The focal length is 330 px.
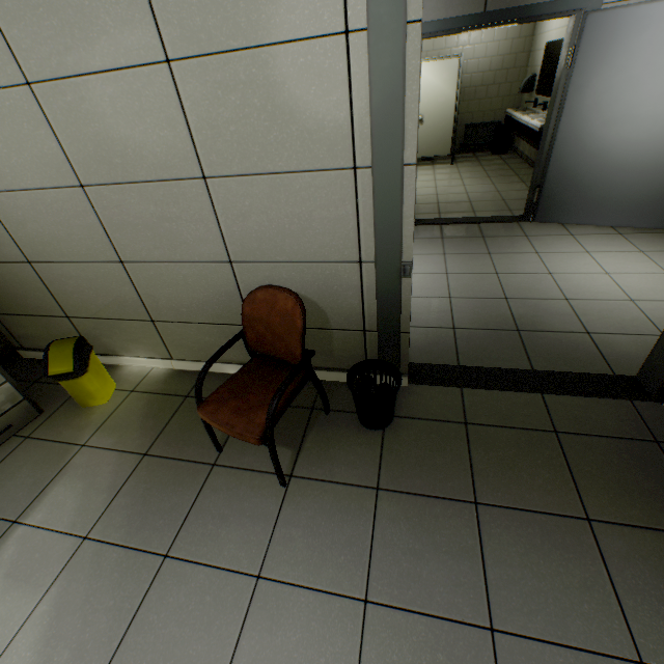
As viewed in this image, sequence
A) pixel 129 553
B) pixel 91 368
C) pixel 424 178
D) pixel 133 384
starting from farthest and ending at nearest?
pixel 424 178
pixel 133 384
pixel 91 368
pixel 129 553

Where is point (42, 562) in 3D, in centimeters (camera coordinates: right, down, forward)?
(-148, 118, 170)

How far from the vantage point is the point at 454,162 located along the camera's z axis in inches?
305

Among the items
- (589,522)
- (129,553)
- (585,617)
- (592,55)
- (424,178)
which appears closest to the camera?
(585,617)

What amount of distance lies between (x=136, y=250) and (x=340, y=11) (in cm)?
173

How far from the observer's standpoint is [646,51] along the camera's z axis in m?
3.15

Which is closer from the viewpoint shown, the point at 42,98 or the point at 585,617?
the point at 585,617

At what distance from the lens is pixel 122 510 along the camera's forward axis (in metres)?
1.87

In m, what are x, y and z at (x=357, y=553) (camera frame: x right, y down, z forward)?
(0.12, 1.05, 1.58)

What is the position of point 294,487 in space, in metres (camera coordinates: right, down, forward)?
(-0.21, 0.87, 1.87)

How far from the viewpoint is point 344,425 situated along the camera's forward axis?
217 centimetres

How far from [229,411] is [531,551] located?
158 centimetres

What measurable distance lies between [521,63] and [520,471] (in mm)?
9079

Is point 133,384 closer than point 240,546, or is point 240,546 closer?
point 240,546

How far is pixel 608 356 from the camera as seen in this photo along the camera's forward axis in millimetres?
2400

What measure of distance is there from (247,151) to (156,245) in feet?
2.96

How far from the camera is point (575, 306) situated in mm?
2908

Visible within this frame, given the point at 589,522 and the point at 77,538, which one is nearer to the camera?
the point at 589,522

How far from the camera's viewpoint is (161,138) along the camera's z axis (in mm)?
1700

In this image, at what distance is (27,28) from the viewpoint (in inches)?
60.0

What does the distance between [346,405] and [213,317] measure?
113cm

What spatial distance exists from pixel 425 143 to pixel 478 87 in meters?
1.86

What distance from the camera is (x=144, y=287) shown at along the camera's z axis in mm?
2354
